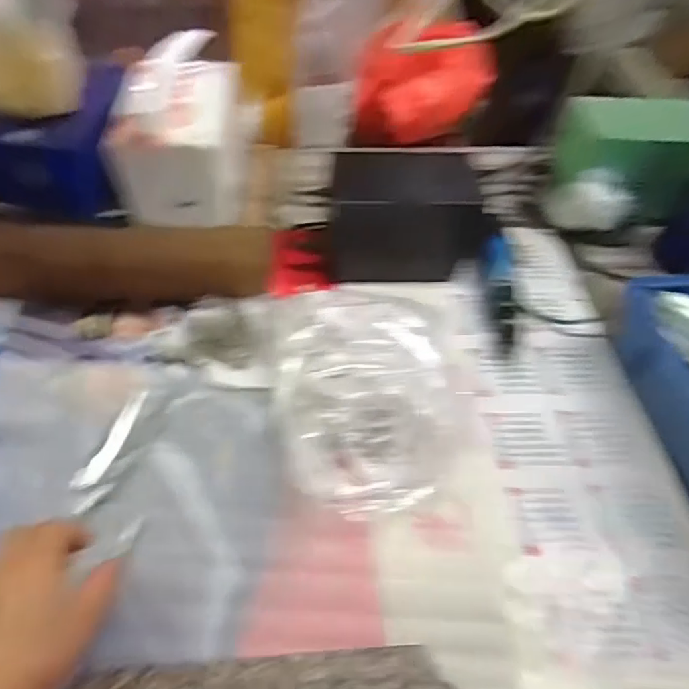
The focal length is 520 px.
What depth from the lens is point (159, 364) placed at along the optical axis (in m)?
0.512

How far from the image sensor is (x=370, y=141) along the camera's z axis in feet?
2.695

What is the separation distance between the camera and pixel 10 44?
0.397 metres

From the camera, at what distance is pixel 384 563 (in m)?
0.388

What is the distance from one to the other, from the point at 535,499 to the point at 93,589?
35.6 centimetres

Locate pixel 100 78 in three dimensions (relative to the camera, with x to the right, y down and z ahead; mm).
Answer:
(-211, -221, 481)

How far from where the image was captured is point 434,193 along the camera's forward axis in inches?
25.32

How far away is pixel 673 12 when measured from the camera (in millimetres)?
1079

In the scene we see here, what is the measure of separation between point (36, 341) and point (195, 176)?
0.233m

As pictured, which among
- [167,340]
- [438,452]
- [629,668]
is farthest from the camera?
[167,340]

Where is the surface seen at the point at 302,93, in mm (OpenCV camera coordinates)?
(-64, -342, 805)

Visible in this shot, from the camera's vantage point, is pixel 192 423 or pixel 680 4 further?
pixel 680 4

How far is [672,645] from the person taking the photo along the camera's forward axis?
0.370 metres

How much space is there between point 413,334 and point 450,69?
1.474ft

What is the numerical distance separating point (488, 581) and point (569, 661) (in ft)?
0.249

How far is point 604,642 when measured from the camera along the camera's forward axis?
0.367m

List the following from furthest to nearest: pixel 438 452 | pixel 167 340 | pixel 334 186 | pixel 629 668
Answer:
1. pixel 334 186
2. pixel 167 340
3. pixel 438 452
4. pixel 629 668

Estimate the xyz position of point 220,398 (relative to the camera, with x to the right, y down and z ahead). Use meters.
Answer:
(-0.118, 0.054, 0.488)

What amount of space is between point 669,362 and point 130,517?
47.7 centimetres

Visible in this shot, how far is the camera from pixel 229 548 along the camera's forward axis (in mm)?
395

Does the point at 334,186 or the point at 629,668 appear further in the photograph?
the point at 334,186

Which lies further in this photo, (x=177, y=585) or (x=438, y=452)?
(x=438, y=452)

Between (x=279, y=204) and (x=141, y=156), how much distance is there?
0.788 feet
